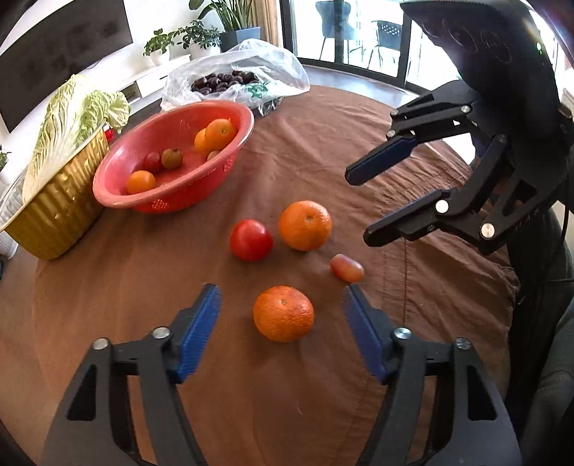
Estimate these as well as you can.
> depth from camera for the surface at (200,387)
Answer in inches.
4.7 in
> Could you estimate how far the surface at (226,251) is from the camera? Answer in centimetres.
18.3 cm
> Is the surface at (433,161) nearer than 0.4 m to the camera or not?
Yes
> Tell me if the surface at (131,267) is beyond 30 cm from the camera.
No
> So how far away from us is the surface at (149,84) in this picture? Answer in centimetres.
125.8 cm
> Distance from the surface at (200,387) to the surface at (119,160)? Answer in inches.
10.5 in
